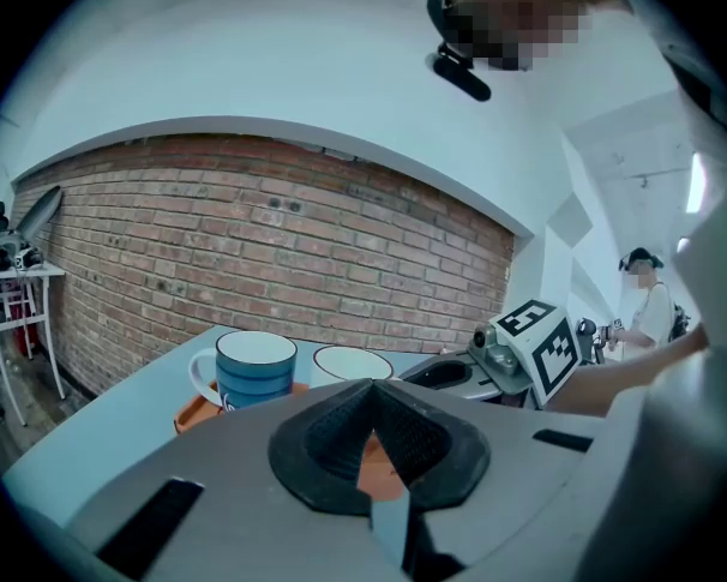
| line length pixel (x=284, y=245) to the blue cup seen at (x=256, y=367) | 51.2 centimeters. |
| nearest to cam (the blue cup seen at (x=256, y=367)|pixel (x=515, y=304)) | The blue cup seen at (x=256, y=367). |
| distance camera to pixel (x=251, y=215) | 51.9 centimeters. |
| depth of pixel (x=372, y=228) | 61.8 centimeters. |
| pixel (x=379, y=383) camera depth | 10.0 centimeters. |
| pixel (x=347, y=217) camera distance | 59.4 centimeters. |
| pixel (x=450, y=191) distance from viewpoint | 60.3 centimeters. |
